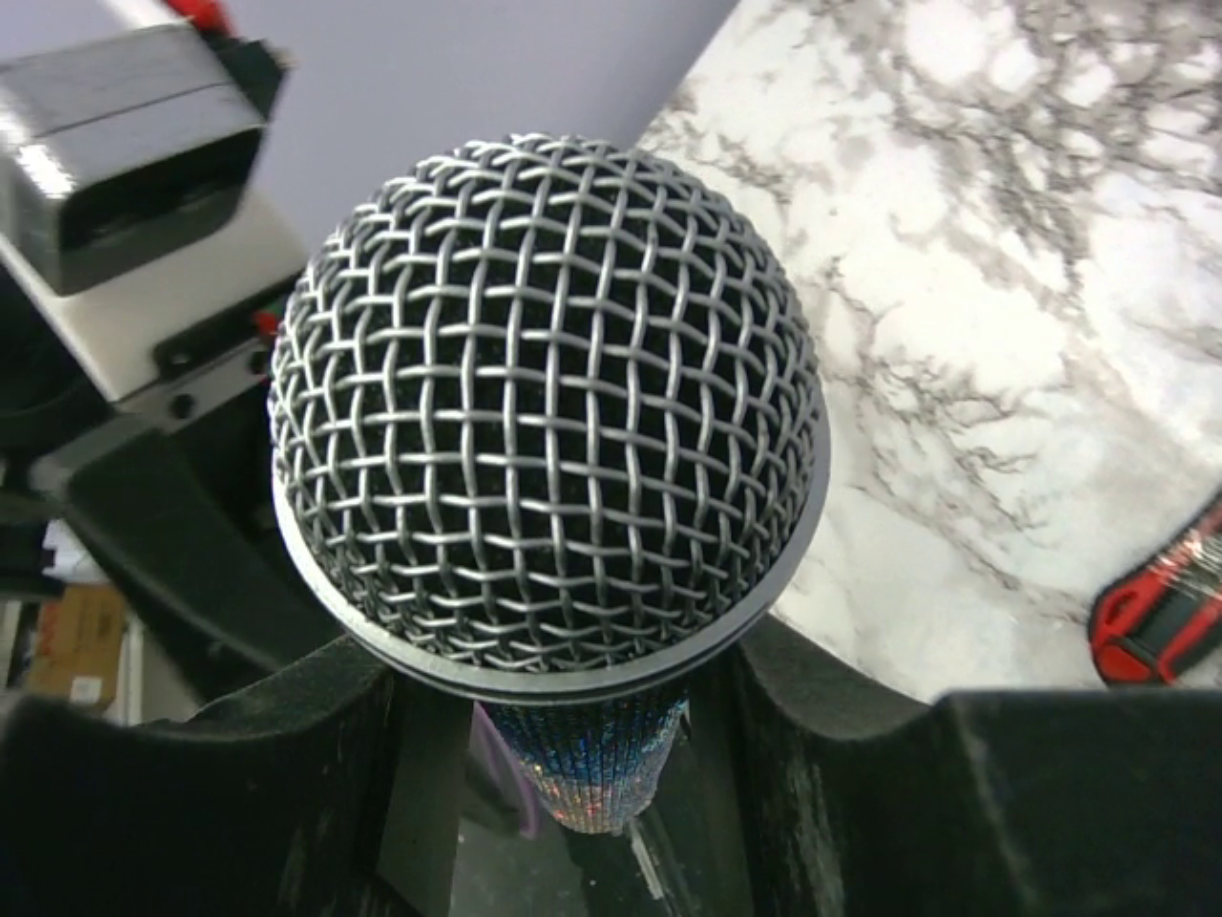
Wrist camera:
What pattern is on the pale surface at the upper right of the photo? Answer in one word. Marble
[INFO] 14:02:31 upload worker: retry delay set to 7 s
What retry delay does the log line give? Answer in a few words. 7 s
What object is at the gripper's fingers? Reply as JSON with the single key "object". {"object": "microphone"}
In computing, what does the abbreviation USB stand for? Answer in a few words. Universal Serial Bus
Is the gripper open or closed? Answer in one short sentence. The gripper is open, with its fingers apart.
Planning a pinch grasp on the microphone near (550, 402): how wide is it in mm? About 61 millimetres.
